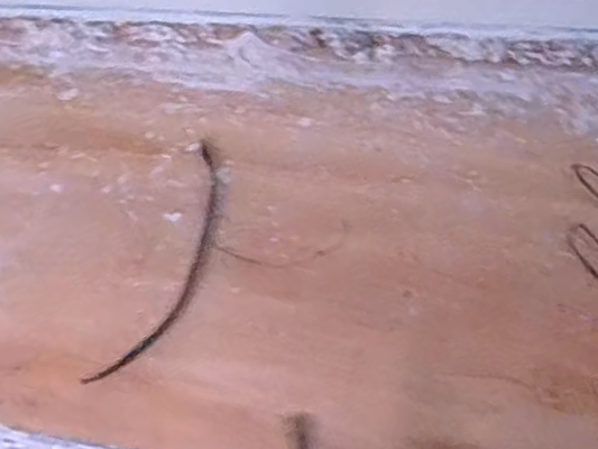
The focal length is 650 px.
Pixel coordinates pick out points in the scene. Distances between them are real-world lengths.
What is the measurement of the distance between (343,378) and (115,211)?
0.30 metres

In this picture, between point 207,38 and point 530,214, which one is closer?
point 530,214

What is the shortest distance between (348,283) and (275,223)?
0.330 feet

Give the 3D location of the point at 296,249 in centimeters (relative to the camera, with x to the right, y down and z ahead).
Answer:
(-0.2, 2.4, 61.2)

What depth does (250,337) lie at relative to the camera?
562 millimetres

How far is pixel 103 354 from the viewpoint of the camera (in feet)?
1.86

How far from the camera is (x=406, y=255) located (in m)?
0.59

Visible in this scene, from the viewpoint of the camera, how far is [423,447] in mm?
487

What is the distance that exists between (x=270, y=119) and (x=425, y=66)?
190mm

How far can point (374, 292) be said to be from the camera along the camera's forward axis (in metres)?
0.57

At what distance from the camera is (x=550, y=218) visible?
1.972 ft

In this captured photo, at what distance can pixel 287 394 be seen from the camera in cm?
52.3

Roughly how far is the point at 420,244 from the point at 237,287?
0.566 feet

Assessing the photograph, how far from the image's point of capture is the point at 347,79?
0.74 m

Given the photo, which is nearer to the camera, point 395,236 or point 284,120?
point 395,236

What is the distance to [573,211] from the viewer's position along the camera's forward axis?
0.60 m

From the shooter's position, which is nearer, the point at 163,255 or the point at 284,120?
the point at 163,255

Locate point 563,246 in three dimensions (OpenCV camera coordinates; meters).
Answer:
(0.240, 0.020, 0.579)

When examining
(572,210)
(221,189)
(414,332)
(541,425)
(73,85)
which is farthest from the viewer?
(73,85)

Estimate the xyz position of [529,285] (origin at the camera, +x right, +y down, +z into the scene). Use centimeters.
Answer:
(20.0, 5.3, 55.7)

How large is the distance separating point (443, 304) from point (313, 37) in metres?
0.37

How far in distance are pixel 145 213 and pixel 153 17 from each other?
29.9cm

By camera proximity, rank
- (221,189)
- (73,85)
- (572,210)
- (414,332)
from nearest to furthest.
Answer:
(414,332) → (572,210) → (221,189) → (73,85)
